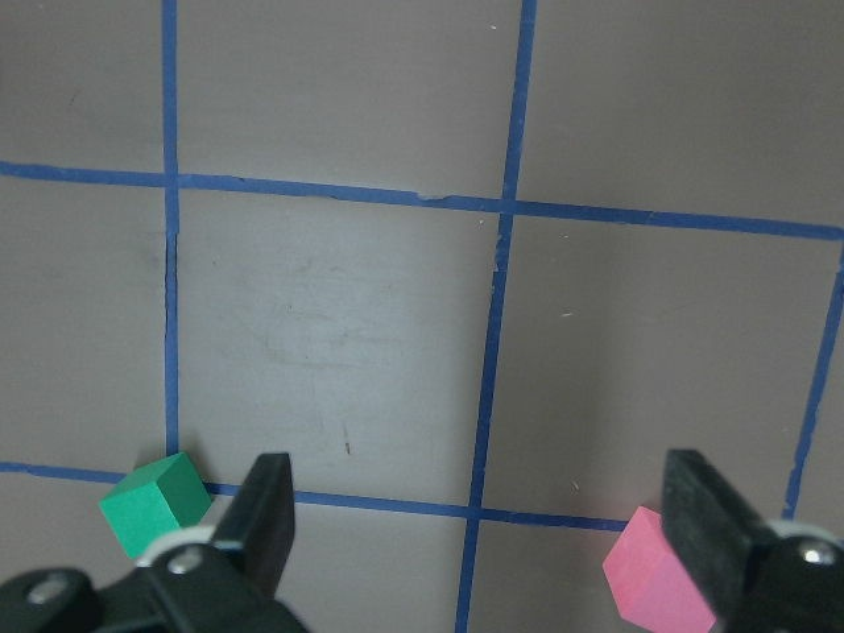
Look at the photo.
* **tool tip to the pink cube at pixel (654, 592):** 31.7 cm.
* **the green cube at pixel (162, 497) distance from lens:** 42.3 cm.
* **the green cube at pixel (162, 497) left or right of hand:** Left.
* **vertical aim offset for the green cube at pixel (162, 497), gripper frame:** 14.0 cm down.
